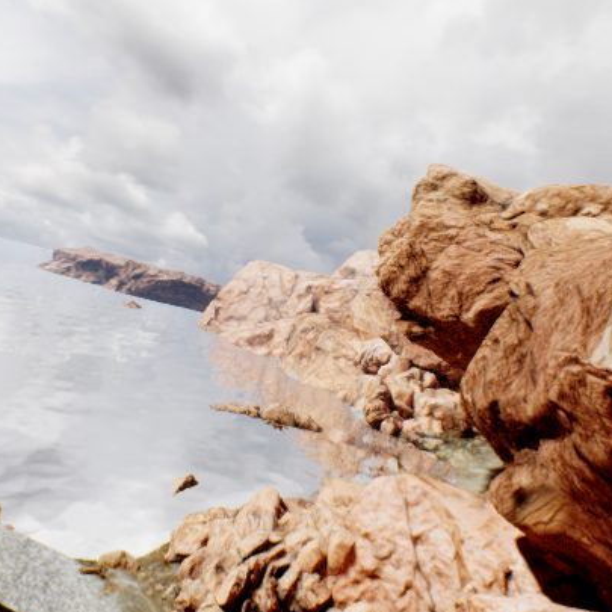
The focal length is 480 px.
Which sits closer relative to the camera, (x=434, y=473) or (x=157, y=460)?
(x=157, y=460)

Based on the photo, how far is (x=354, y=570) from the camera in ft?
96.3

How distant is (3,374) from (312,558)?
51.4 m

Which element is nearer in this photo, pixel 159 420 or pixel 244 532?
pixel 244 532

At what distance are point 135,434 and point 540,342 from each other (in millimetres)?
45378

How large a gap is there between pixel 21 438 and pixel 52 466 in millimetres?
5936

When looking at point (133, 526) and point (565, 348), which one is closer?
point (565, 348)

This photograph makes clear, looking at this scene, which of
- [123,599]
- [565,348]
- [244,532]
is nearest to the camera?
[565,348]

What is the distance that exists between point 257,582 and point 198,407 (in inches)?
1742

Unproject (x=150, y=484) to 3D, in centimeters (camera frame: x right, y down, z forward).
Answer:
(-1418, 1578, 4383)

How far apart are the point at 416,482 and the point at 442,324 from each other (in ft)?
97.2

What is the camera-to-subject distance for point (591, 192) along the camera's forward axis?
5826cm

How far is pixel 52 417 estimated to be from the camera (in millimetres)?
51679

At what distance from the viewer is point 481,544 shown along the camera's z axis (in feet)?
86.9

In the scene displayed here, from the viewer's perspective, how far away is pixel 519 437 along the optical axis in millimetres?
23321

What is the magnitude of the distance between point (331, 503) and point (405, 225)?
40.4 meters

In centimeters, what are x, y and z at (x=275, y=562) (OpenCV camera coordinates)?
(-197, 1469, 2955)

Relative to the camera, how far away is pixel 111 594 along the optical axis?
28.0 meters

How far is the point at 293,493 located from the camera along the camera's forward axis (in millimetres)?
51181

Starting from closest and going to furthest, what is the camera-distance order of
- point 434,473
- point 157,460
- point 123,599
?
point 123,599, point 157,460, point 434,473

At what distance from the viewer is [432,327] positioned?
58.8 meters

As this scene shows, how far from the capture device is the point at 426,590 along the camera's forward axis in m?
27.8

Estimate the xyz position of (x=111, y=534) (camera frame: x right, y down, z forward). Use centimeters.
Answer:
(-1406, 1608, 3487)
